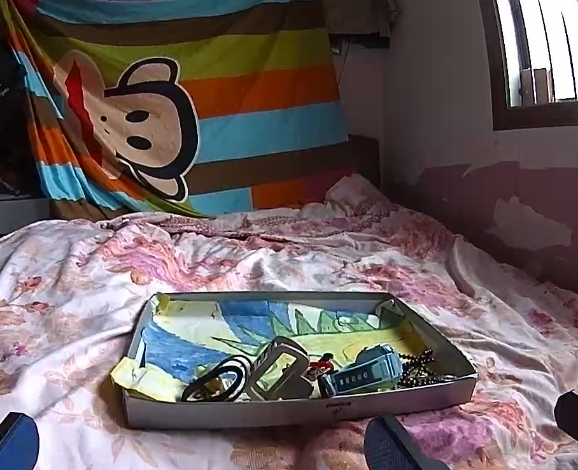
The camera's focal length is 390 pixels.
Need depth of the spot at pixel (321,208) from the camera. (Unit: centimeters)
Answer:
Roughly 172.0 centimeters
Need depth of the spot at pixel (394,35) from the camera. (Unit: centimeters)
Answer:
Roughly 193.2 centimeters
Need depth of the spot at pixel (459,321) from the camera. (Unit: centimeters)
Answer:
Roughly 67.5 centimeters
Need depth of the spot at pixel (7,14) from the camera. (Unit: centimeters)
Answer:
Roughly 114.6 centimeters
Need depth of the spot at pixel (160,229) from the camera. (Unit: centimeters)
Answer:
Roughly 132.8 centimeters
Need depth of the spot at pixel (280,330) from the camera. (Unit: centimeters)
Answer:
Roughly 50.1 centimeters
